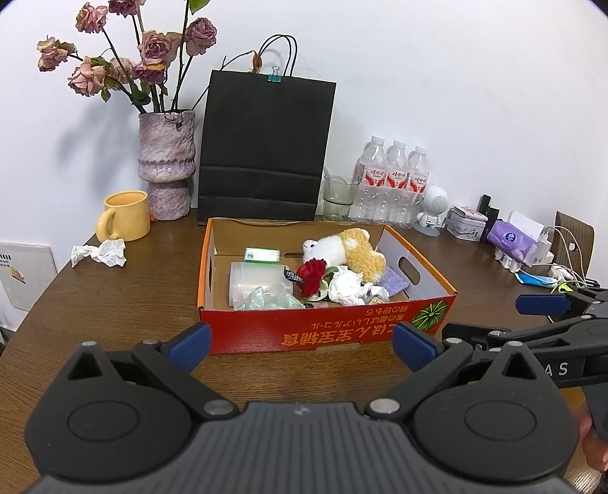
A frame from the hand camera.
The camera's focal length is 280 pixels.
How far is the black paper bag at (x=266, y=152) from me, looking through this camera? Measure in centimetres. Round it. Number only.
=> 54
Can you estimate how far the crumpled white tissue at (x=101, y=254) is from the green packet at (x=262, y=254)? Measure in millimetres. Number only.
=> 294
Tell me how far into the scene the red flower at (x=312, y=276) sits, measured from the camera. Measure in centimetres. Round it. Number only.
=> 38
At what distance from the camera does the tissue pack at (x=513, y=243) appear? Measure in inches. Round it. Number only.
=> 23
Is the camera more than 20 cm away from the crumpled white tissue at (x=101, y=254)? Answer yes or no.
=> yes
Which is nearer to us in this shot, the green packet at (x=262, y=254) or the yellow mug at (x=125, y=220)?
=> green packet
